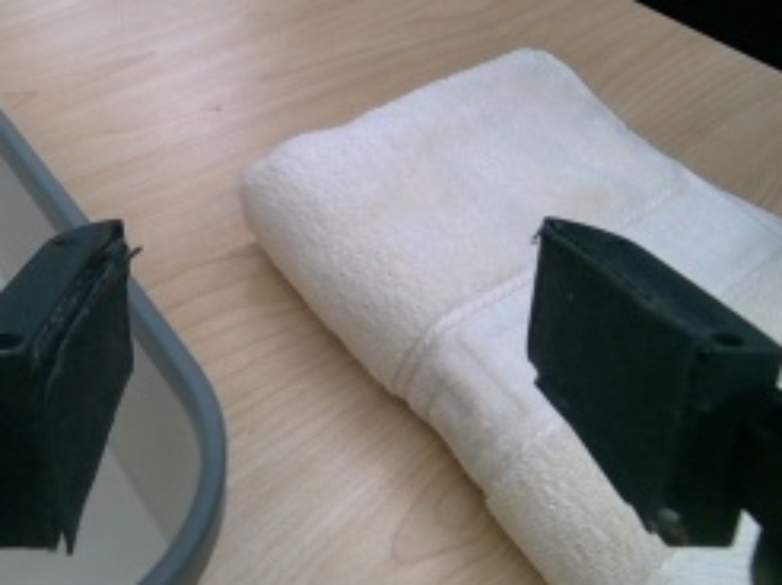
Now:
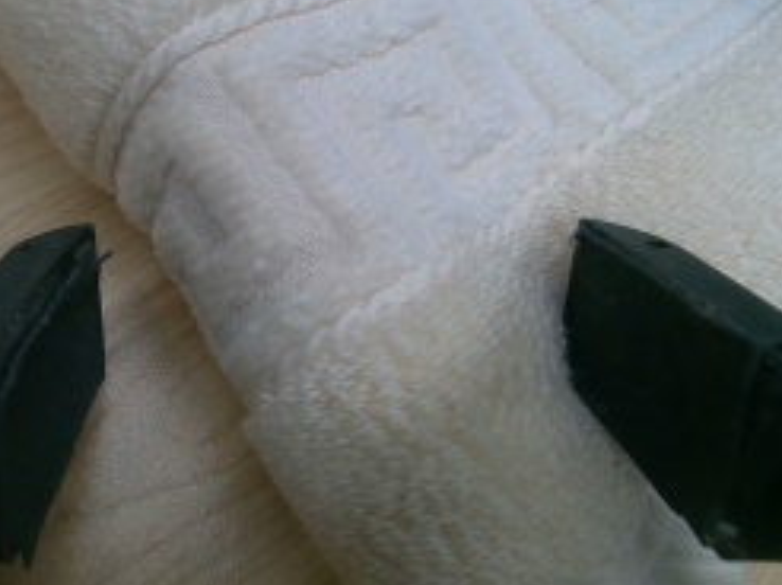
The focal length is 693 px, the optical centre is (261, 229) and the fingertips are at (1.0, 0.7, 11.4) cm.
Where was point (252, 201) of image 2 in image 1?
[480, 398]
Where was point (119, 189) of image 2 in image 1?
[409, 393]
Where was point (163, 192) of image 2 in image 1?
[436, 394]
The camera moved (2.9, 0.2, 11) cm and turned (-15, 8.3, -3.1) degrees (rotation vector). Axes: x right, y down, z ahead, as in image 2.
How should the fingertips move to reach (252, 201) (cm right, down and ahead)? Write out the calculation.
Same point in image 1: (480, 398)
Lens distortion: small
Corrected for the turn = (480, 398) rotated by (15, -8.3, 3.1) degrees = (365, 219)
Shift in x = 365 − 252 = 113 px
Pixels from centre = 365 − 261 = 104 px
Depth = (focal length × move right − pixels from centre × move ahead) / shift = (693 × 2.9 − 104 × 11) / 113 = (2009.7 − 1144) / 113 = 865.7 / 113 = 7.7 cm
Right of the camera = (x − centre x) × depth / focal length = (252 − 261) × 7.7 / 693 = -0.1 cm
Down from the camera = (y − centre y) × depth / focal length = (201 − 229) × 7.7 / 693 = -0.3 cm
Offset = (right, down, depth) − fingertips = (-0.1, -0.3, 7.7) − (1.0, 0.7, 11.4) = (-1.1, -1.0, -3.7) cm
Between the fingers? no
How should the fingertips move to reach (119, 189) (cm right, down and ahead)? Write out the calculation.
Same point in image 1: (409, 393)
Lens distortion: small
Corrected for the turn = (409, 393) rotated by (15, -8.3, 3.1) degrees = (300, 212)
Shift in x = 300 − 119 = 181 px
Pixels from centre = 300 − 261 = 39 px
Depth = (focal length × move right − pixels from centre × move ahead) / shift = (693 × 2.9 − 39 × 11) / 181 = (2009.7 − 429) / 181 = 1580.7 / 181 = 8.7 cm
Right of the camera = (x − centre x) × depth / focal length = (119 − 261) × 8.7 / 693 = -1.8 cm
Down from the camera = (y − centre y) × depth / focal length = (189 − 229) × 8.7 / 693 = -0.5 cm
Offset = (right, down, depth) − fingertips = (-1.8, -0.5, 8.7) − (1.0, 0.7, 11.4) = (-2.8, -1.2, -2.7) cm
Between the fingers? no
